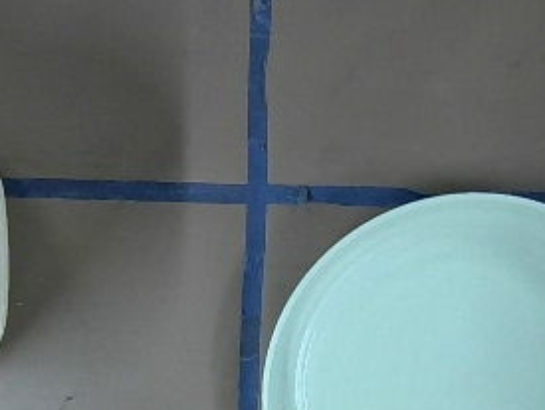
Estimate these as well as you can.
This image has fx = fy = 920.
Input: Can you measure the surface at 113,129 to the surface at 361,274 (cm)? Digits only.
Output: 14.3
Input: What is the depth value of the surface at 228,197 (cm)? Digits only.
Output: 46.7
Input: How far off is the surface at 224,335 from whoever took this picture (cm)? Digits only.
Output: 47.3
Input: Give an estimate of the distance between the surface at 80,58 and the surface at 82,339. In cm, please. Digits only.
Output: 14.3
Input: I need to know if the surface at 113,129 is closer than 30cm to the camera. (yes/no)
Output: No
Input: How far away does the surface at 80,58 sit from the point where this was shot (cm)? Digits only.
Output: 46.1
